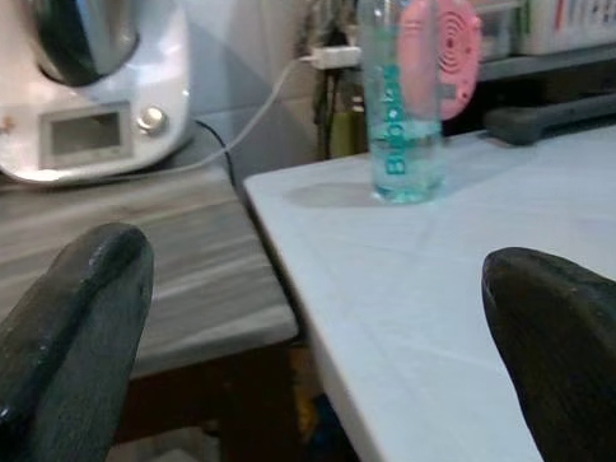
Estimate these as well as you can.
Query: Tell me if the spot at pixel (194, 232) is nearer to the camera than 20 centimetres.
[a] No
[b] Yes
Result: [a] No
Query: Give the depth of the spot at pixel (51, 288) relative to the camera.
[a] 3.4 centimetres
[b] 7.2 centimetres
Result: [b] 7.2 centimetres
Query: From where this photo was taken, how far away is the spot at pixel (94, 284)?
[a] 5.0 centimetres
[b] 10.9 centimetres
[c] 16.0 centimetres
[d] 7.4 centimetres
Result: [d] 7.4 centimetres
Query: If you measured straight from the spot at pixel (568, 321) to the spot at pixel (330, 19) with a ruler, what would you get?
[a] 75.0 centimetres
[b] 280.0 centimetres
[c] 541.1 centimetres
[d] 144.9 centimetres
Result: [a] 75.0 centimetres
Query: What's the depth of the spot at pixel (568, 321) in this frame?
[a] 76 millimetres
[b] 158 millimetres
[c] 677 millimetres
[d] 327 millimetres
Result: [a] 76 millimetres
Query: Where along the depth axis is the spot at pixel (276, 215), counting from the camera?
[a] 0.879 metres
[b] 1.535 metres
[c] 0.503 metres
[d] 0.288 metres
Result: [c] 0.503 metres
